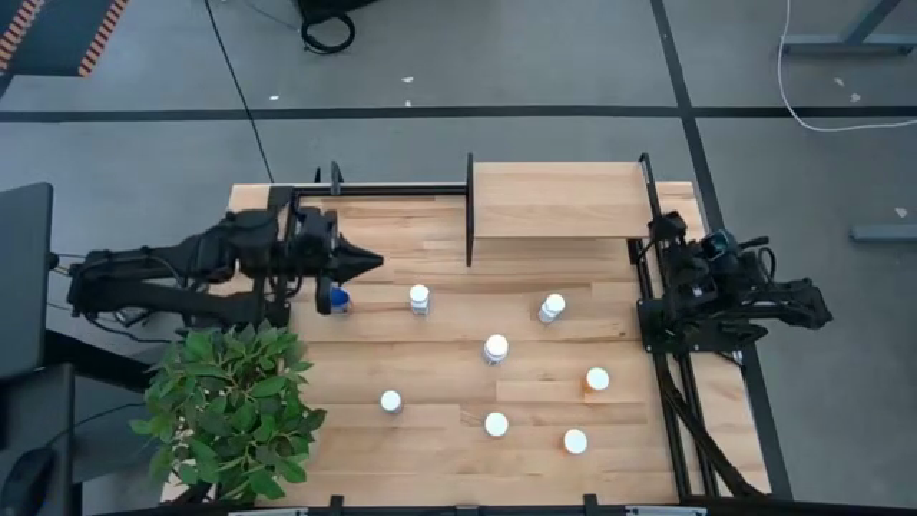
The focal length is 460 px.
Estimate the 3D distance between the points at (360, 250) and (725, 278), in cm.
61.4
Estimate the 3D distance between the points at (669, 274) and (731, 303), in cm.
17.7
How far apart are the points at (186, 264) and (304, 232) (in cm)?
18.6
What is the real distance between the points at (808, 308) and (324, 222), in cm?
90.1
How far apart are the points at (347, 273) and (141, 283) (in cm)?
38.5
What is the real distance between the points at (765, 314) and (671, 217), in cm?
32.0
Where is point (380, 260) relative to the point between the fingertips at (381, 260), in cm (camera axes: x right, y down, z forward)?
-0.1, 0.0, -0.9
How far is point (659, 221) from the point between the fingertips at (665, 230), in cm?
3.2
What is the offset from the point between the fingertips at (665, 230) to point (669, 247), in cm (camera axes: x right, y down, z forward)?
-0.2, 2.7, -1.8
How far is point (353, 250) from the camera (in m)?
0.72
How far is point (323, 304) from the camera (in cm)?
65.5
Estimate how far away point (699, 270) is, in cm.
70.6
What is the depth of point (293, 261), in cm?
68.4
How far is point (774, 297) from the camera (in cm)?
85.0
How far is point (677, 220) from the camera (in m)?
0.78
